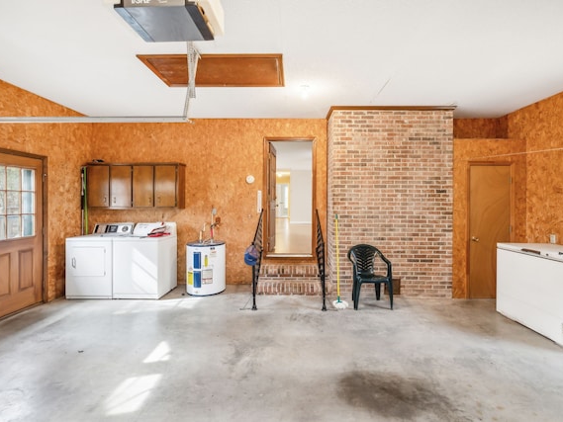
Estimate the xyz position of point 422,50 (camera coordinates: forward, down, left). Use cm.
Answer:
(304, -161, -141)

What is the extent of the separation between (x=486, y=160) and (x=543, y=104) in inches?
40.3

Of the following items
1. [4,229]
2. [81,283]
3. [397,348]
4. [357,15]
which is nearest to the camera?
[357,15]

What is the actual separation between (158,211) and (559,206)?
6.20 metres

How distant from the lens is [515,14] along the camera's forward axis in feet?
8.00

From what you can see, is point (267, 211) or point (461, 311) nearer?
point (461, 311)

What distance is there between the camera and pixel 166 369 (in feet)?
9.17

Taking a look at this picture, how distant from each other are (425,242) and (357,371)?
2742 millimetres

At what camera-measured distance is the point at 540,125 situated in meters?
4.39

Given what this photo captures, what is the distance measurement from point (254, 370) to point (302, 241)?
5.70 m

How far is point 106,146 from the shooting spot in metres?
5.65

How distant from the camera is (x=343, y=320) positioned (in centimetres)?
388

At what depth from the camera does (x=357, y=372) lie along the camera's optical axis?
2701 millimetres

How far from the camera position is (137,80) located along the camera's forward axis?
392cm

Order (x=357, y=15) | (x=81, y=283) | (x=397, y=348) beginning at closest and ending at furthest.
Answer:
(x=357, y=15)
(x=397, y=348)
(x=81, y=283)

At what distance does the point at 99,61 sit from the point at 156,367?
3225 millimetres

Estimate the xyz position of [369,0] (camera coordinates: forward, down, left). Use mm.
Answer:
(2304, -1593, -667)

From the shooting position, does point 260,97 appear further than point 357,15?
Yes

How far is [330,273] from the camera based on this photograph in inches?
199

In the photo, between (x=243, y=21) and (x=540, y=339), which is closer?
(x=243, y=21)

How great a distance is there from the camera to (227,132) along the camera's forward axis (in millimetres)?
5561

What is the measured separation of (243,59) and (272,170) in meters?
3.04

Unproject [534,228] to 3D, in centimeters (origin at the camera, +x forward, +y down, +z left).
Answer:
(451, 27, -381)
